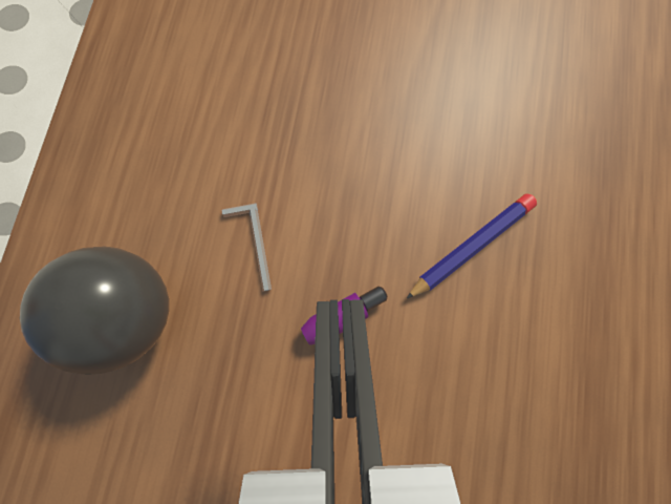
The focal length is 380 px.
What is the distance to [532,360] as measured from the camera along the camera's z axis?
203mm

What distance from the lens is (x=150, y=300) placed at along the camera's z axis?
6.44 inches

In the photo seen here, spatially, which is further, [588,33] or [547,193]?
[588,33]

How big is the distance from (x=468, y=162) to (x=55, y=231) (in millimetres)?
236

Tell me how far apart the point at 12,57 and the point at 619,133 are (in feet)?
1.210

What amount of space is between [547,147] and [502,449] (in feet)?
0.566

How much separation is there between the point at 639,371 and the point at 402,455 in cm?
13.6

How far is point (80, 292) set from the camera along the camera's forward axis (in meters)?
0.147

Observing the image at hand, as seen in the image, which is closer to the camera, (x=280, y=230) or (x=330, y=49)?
(x=280, y=230)

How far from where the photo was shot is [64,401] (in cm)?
19.0

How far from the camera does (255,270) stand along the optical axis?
0.207 metres

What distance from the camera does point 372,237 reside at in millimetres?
213

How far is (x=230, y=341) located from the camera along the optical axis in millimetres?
199

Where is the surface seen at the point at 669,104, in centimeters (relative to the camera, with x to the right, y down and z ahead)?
(20.8, -9.2, 23.6)

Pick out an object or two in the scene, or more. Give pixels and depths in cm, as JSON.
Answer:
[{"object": "ball", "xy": [94, 310], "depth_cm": 14.7}, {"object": "pencil", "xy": [474, 245], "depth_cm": 20.5}, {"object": "hex key", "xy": [257, 239], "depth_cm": 20.5}]

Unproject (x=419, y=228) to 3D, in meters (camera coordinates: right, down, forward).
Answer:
(0.048, -0.013, 0.215)

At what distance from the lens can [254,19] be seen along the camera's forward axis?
9.30 inches
